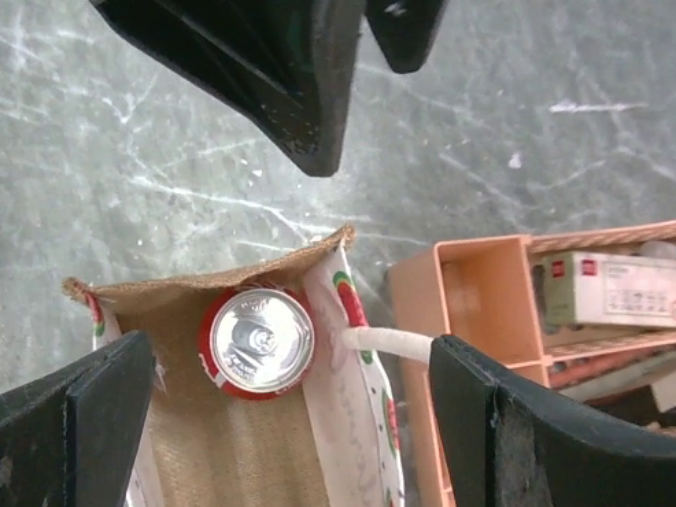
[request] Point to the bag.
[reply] column 291, row 406
